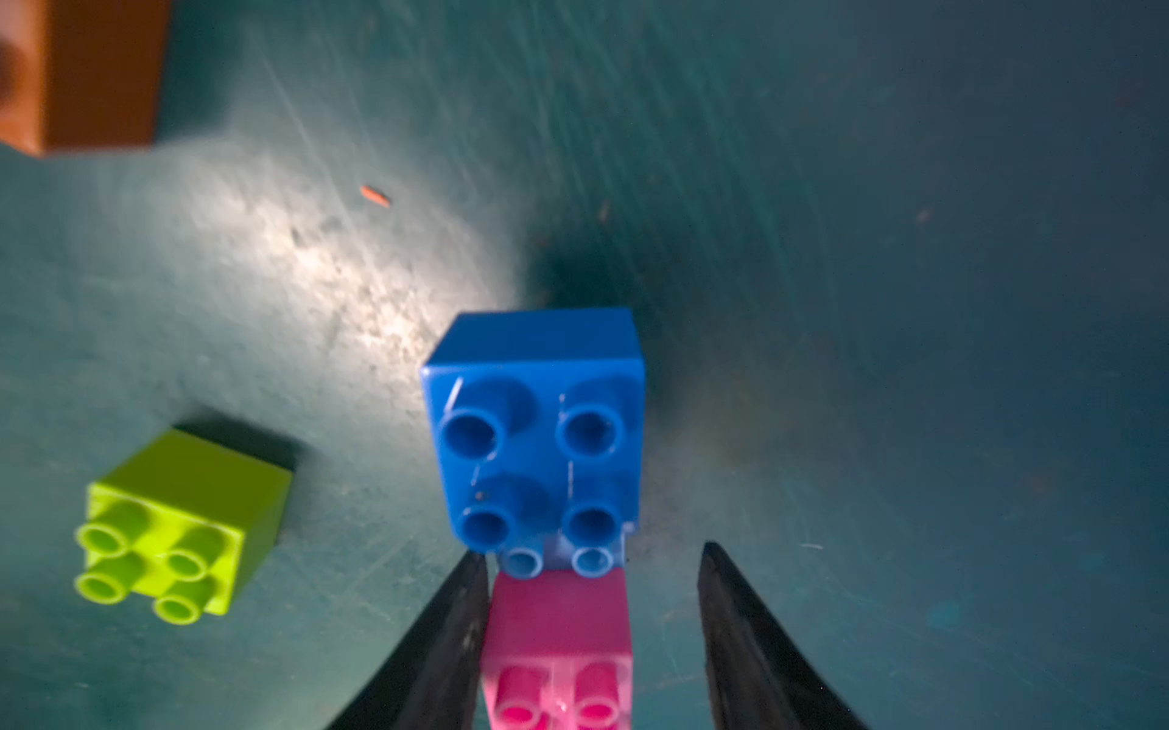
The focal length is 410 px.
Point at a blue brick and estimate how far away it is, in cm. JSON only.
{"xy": [533, 381], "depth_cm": 6.5}
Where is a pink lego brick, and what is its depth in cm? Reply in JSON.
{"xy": [558, 642], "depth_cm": 8.0}
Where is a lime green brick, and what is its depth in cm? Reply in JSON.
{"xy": [176, 538], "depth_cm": 9.6}
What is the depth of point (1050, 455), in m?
0.12
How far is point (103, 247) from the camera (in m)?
0.09
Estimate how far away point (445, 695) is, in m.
0.07
